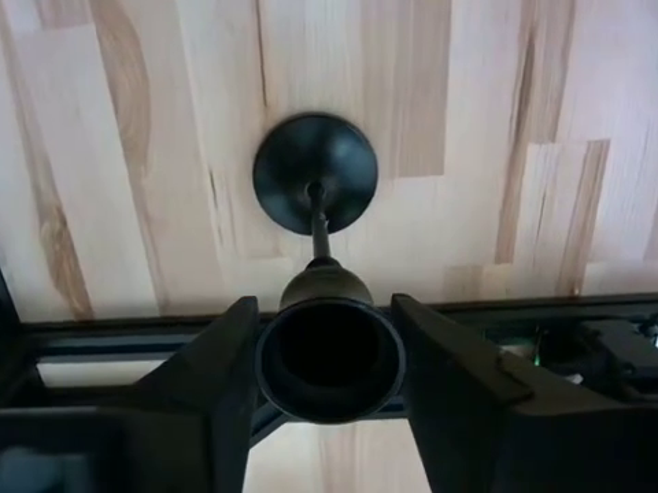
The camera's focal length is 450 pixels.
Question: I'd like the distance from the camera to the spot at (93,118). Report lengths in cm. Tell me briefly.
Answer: The spot at (93,118) sits about 23.4 centimeters away.

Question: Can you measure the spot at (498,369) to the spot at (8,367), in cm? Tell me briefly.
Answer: Best guess: 29.5 centimeters.

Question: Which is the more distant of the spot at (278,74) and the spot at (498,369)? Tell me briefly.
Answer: The spot at (278,74).

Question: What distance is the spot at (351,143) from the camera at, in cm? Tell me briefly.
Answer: The camera is 23.8 centimeters from the spot at (351,143).

